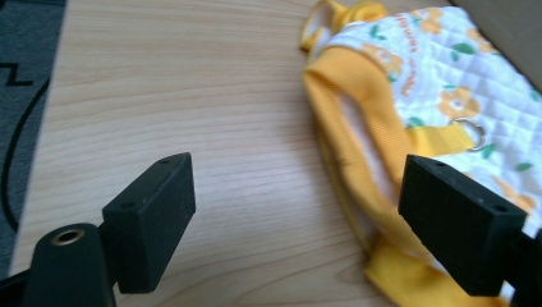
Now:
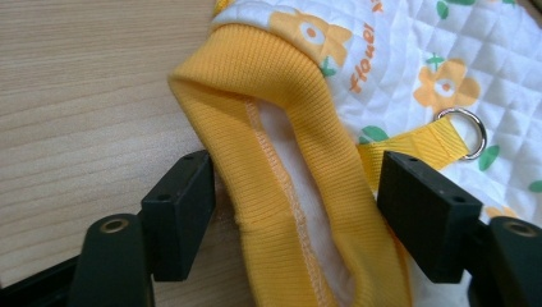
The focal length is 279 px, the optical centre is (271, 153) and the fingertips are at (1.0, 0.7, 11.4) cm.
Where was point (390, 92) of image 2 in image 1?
[422, 102]
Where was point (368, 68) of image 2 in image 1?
[413, 82]
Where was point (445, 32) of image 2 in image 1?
[456, 69]
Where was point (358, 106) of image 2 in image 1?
[405, 105]
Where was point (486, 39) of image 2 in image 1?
[483, 75]
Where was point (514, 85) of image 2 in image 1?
[502, 105]
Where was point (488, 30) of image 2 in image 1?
[484, 69]
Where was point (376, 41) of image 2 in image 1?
[417, 68]
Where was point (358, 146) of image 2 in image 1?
[406, 129]
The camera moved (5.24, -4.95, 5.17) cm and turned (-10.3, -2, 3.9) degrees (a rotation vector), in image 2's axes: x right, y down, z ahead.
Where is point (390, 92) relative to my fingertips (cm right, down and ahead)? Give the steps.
Match in image 1: (422, 102)
Lens distortion: small
Corrected for the turn = (422, 102) rotated by (10.3, 2, -3.9) degrees = (438, 35)
Parallax in y = 35 − 92 = -57 px
Pixels from centre = 35 − 153 = -118 px
Depth = (focal length × move down − pixels from centre × move ahead) / parallax = (279 × (-4.95) − (-118) × 5.17) / (-57) = (-1381.05 − (-610.06)) / (-57) = -770.99 / (-57) = 13.5 cm
Right of the camera = (x − centre x) × depth / focal length = (390 − 271) × 13.5 / 279 = 5.8 cm
Down from the camera = (y − centre y) × depth / focal length = (92 − 153) × 13.5 / 279 = -3.0 cm
From the fingertips = (right, down, depth) − fingertips = (5.8, -3.0, 13.5) − (1.0, 0.7, 11.4) = (4.8, -3.7, 2.1) cm
Between the fingers? no
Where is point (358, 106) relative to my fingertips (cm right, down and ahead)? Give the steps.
Match in image 1: (405, 105)
Lens distortion: small
Corrected for the turn = (405, 105) rotated by (10.3, 2, -3.9) degrees = (419, 39)
Parallax in y = 39 − 106 = -67 px
Pixels from centre = 39 − 153 = -114 px
Depth = (focal length × move down − pixels from centre × move ahead) / parallax = (279 × (-4.95) − (-114) × 5.17) / (-67) = (-1381.05 − (-589.38)) / (-67) = -791.67 / (-67) = 11.8 cm
Right of the camera = (x − centre x) × depth / focal length = (358 − 271) × 11.8 / 279 = 3.7 cm
Down from the camera = (y − centre y) × depth / focal length = (106 − 153) × 11.8 / 279 = -2.0 cm
From the fingertips = (right, down, depth) − fingertips = (3.7, -2.0, 11.8) − (1.0, 0.7, 11.4) = (2.7, -2.7, 0.4) cm
Between the fingers? no
